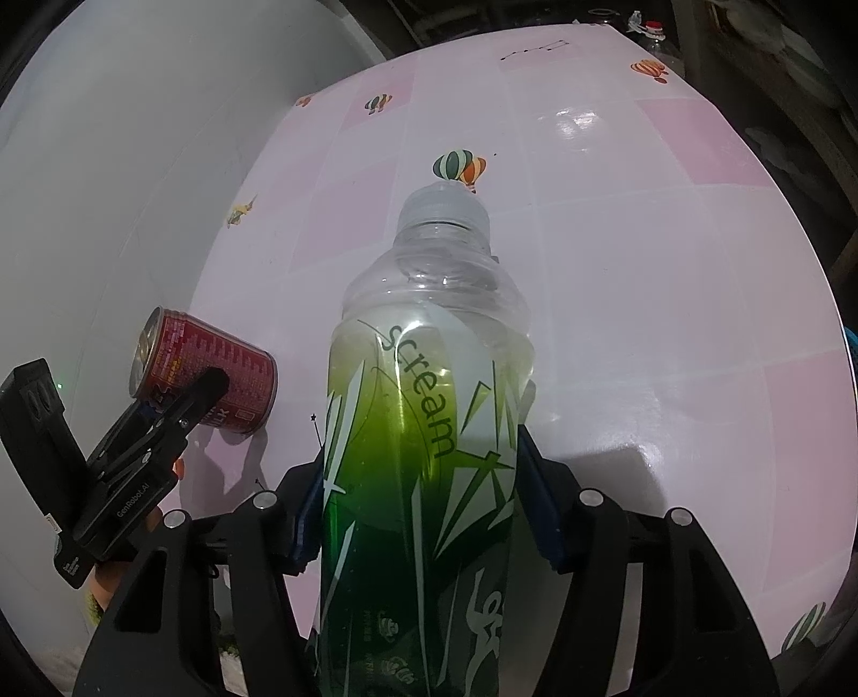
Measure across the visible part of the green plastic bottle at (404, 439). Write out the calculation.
Actual span ≈ 5.3 cm
Endpoints: (325, 435), (516, 446)
Span in pixels = √((516 − 325)² + (446 − 435)²) = 191 px
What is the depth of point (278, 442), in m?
0.189
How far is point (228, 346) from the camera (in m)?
0.180
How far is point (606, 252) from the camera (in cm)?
13.3
